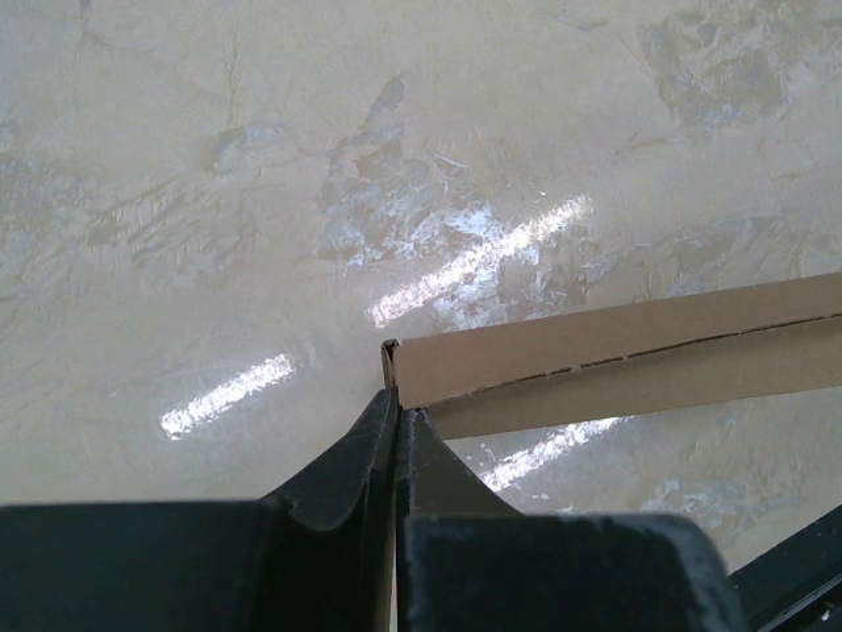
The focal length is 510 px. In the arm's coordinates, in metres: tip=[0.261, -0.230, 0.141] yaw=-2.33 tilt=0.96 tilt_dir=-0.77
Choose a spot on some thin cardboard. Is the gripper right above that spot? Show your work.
Thin cardboard: at (755, 341)
Where the gripper would land: (408, 393)
Offset right in the picture ≈ 0.107 m
Offset up in the picture ≈ 0.019 m
Picture right, in the arm's axes = (cos(yaw), sin(yaw)) = (cos(-2.33), sin(-2.33)) = (-0.688, -0.725)
Picture up, in the arm's axes = (-sin(yaw), cos(yaw)) = (0.725, -0.688)
Move = offset right · picture right + offset up · picture up = 0.107 · (-0.688, -0.725) + 0.019 · (0.725, -0.688) = (-0.060, -0.091) m
Goal = tip + move = (0.261, -0.230) + (-0.060, -0.091) = (0.201, -0.321) m
Distance to move = √((-0.060)² + (-0.091)²) = 0.109 m
Lined up (within 0.02 m)? 0.109 ≥ 0.02, so no
